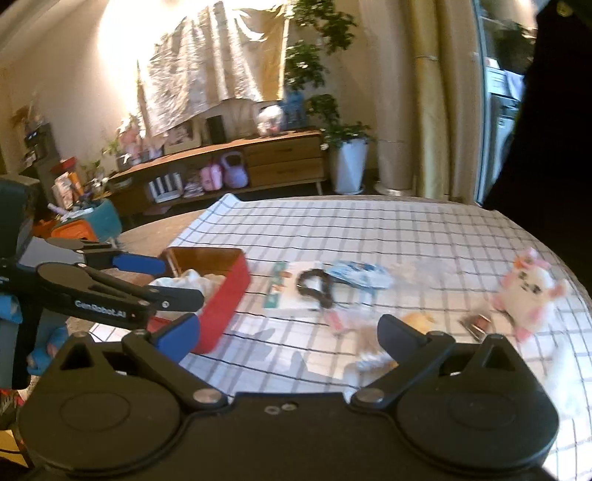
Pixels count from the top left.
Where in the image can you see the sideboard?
259,162

